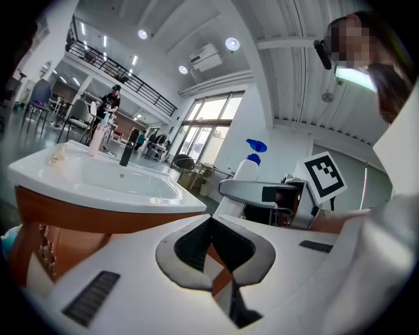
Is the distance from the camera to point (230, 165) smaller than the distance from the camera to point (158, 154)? yes
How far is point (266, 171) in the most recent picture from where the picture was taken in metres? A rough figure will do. 2.2
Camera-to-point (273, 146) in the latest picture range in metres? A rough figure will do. 2.2
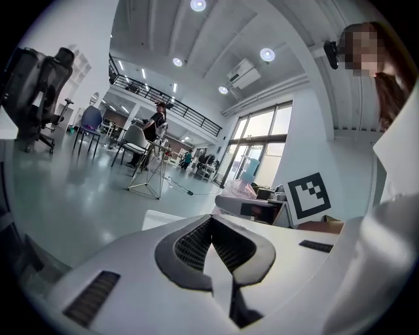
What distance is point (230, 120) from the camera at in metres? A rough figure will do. 6.0
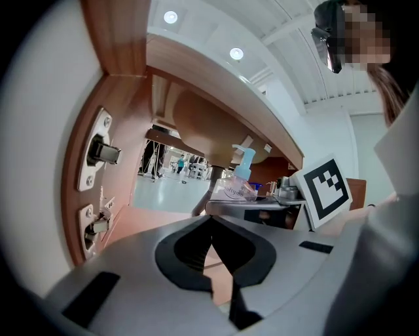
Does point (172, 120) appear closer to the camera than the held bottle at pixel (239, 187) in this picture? no
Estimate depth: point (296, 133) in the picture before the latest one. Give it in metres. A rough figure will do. 2.3
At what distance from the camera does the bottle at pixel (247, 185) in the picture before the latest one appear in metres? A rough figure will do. 0.2
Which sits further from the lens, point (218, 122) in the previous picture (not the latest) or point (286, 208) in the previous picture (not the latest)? point (218, 122) in the previous picture (not the latest)
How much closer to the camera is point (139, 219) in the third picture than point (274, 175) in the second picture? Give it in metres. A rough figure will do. 2.6
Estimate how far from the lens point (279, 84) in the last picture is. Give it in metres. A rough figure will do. 2.5
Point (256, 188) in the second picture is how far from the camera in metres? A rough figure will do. 1.4
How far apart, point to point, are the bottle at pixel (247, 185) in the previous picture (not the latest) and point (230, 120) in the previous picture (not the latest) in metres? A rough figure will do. 6.6
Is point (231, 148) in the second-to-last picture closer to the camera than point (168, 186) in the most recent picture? no
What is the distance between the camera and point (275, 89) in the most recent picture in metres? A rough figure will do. 2.7
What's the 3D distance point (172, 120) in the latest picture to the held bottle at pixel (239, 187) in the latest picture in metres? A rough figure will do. 0.3
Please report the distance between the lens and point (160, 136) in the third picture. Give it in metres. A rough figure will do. 0.4
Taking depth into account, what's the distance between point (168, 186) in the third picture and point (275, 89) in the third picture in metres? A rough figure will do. 4.5
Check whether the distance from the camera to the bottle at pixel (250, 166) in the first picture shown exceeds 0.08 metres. yes
